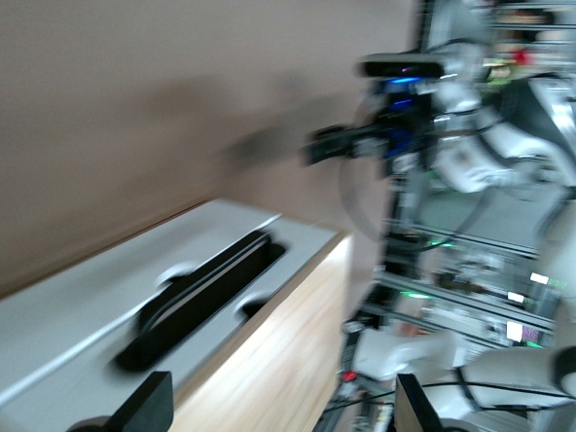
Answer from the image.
Would the tool's pointing direction hit within 4 centimetres of the handle at pixel (199, 303)?
=> no
From the tips of the fingers, how far forward along the approach axis is the handle at pixel (199, 303)? A rough figure will do.
=> 14 centimetres or so.
